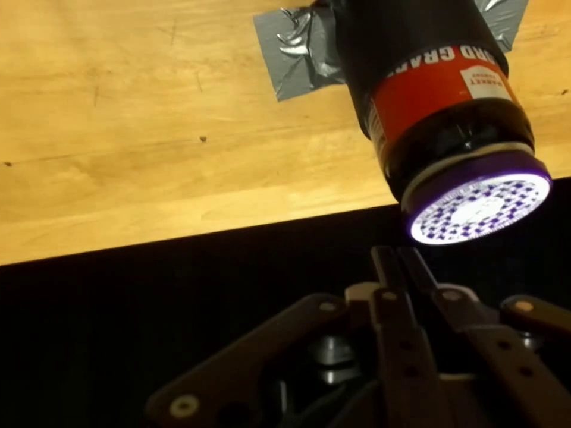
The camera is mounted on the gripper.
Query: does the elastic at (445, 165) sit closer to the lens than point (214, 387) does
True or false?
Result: false
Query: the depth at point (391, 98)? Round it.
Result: 19 cm
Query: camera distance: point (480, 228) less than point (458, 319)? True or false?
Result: false
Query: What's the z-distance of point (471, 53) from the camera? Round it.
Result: 19 cm
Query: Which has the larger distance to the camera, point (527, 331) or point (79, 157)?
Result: point (79, 157)
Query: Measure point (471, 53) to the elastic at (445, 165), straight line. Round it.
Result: 6 cm
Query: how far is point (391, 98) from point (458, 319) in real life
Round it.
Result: 11 cm
